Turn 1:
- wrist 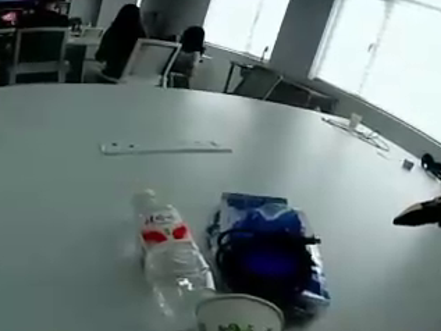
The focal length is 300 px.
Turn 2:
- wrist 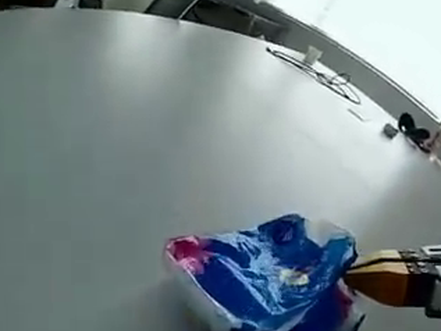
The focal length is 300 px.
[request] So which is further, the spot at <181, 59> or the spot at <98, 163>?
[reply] The more distant is the spot at <181, 59>.
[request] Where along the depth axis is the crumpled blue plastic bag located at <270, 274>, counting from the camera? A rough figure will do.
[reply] I'd say 0.15 m.
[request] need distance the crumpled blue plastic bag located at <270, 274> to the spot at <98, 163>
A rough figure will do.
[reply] Best guess: 0.16 m.
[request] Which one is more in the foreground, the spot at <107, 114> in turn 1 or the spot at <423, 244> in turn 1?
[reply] It's the spot at <423, 244> in turn 1.
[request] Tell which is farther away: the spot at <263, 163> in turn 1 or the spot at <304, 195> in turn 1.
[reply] The farther one is the spot at <263, 163> in turn 1.
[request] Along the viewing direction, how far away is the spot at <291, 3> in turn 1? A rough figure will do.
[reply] 3.04 m, roughly.
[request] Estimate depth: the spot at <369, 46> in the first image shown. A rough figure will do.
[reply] Approximately 2.41 m.
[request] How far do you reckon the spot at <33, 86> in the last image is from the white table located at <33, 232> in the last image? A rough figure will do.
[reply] Straight line: 0.21 m.
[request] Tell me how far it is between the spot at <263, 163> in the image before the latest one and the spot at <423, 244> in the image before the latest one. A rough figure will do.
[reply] They're about 0.42 m apart.
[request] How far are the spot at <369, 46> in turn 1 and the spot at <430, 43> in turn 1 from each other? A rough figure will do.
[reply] I get 0.63 m.
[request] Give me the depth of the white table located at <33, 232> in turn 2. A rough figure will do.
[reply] The white table located at <33, 232> in turn 2 sits about 0.15 m away.
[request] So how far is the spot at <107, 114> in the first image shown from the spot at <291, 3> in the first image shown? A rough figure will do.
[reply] I'd say 3.16 m.
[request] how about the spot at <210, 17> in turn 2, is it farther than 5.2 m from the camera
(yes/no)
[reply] No
